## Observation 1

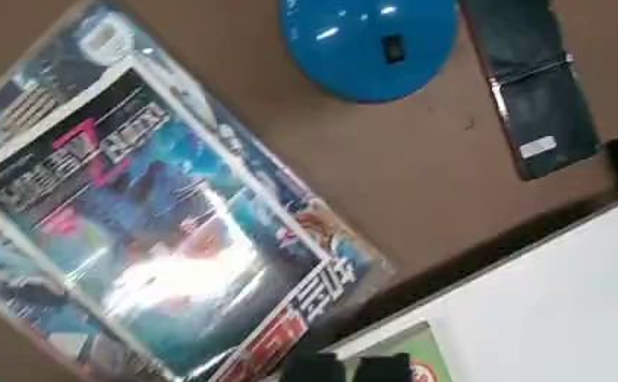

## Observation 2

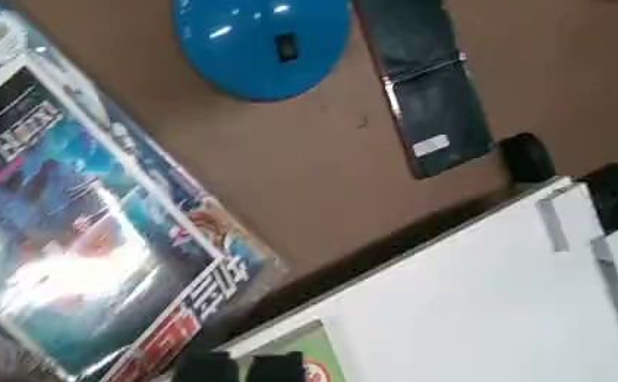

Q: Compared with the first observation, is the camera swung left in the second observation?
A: no
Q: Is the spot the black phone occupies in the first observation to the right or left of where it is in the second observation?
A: right
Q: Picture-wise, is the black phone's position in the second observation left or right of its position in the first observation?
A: left
